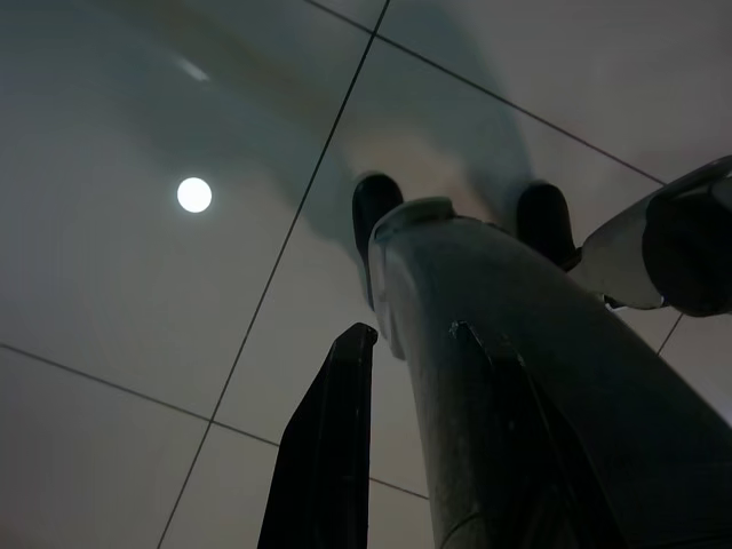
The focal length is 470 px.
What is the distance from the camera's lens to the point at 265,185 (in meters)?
0.576

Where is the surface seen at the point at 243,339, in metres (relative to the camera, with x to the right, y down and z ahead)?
(-0.173, 0.088, 0.616)

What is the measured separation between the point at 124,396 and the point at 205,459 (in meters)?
0.141

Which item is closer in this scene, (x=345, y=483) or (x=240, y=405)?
(x=345, y=483)

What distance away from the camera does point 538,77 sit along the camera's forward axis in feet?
1.875

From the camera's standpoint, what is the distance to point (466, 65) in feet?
1.841

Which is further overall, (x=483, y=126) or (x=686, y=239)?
(x=483, y=126)

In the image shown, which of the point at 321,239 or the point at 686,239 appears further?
the point at 321,239

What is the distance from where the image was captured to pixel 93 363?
2.012 ft

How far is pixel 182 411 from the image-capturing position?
2.078 feet

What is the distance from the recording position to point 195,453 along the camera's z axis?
0.645 meters

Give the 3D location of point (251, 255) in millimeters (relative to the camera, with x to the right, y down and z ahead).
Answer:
(-156, -23, 593)

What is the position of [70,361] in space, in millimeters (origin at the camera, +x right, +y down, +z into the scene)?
(-404, 118, 611)

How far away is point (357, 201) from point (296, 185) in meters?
0.080

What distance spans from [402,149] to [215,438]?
1.534ft

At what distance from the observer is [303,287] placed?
605 millimetres

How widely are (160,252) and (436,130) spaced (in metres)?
0.381

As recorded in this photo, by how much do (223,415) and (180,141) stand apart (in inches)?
14.45

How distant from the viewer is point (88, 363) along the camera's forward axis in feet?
2.010

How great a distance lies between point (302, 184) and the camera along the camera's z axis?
57.8cm

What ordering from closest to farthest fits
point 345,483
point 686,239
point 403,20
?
point 345,483
point 686,239
point 403,20

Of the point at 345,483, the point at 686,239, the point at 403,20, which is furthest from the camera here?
the point at 403,20

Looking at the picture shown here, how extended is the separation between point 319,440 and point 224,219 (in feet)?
1.797
